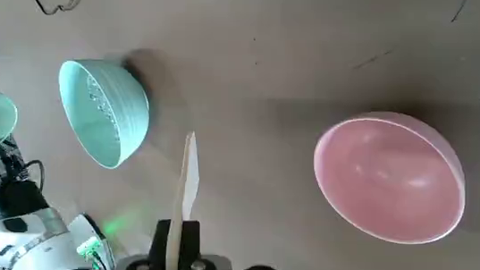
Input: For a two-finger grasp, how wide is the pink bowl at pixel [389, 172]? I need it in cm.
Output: I'd estimate 11.8 cm.
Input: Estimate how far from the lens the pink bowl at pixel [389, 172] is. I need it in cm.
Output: The pink bowl at pixel [389, 172] sits about 32.8 cm away.
